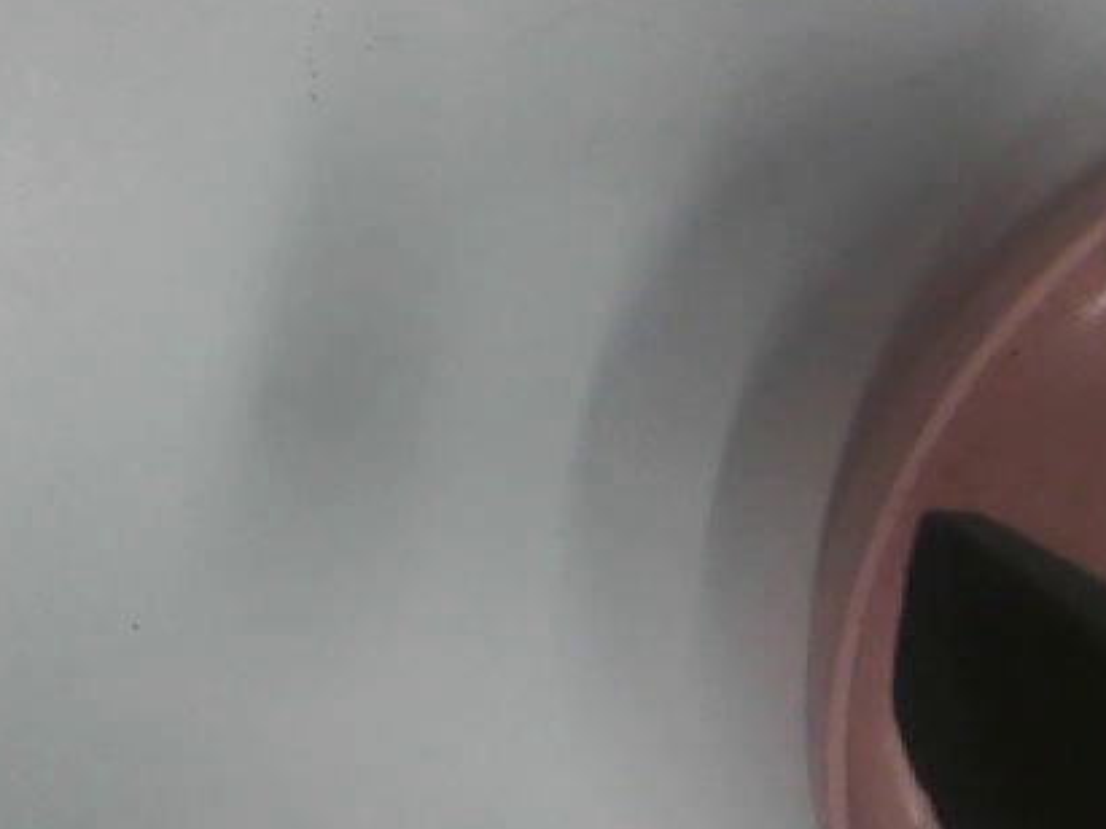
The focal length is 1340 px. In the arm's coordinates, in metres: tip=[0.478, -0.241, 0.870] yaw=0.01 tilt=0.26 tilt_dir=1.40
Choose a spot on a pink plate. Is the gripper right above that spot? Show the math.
Pink plate: pixel (1005, 442)
Spot straight below the gripper: (309, 395)
Error right in the image ≈ 0.123 m
Error up in the image ≈ -0.008 m
Image right, in the arm's axes = (cos(yaw), sin(yaw)) = (cos(0.01), sin(0.01)) = (1.000, 0.010)
Image up, in the arm's axes = (-sin(yaw), cos(yaw)) = (-0.010, 1.000)
Move = error right × image right + error up × image up = 0.123 × (1.000, 0.010) + (-0.008) × (-0.010, 1.000) = (0.123, -0.007) m
Goal = tip + move = (0.478, -0.241) + (0.123, -0.007) = (0.601, -0.248) m
Length of the move = √(0.123² + (-0.007)²) = 0.123 m
Lined up (within 0.02 m)? 0.123 ≥ 0.02, so no
